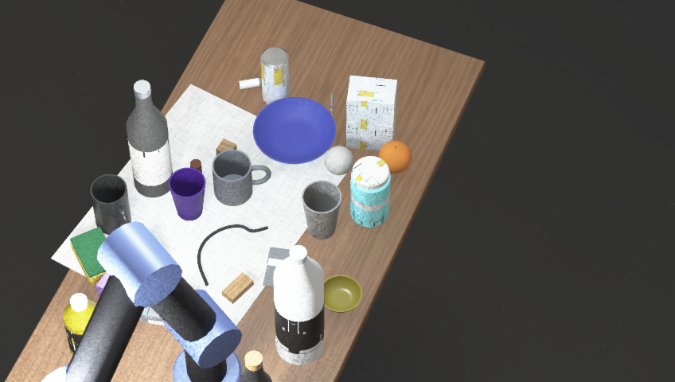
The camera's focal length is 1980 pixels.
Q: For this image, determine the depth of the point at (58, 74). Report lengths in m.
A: 4.7
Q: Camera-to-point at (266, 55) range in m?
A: 3.8
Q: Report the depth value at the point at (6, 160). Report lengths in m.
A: 4.6
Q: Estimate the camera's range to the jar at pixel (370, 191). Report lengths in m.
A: 3.7
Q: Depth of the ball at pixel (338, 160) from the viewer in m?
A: 3.8
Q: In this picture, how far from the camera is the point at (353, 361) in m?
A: 4.3
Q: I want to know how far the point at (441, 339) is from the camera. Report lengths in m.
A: 4.3
